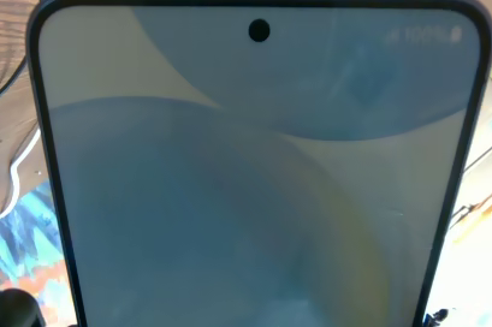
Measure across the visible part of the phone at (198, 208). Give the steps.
Real size: about 7.5 cm
Opposite edges: (57, 208), (451, 208)
Apparent size = 451 - 57 = 394 px
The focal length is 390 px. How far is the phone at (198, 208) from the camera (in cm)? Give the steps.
Distance = focal length * real size / apparent size = 390 * 7.5 / 394 = 7.4 cm
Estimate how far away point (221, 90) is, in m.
0.07
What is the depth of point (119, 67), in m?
0.07
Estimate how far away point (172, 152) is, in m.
0.07
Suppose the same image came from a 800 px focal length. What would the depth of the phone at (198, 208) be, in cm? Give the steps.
Distance = focal length * real size / apparent size = 800 * 7.5 / 394 = 15.2 cm
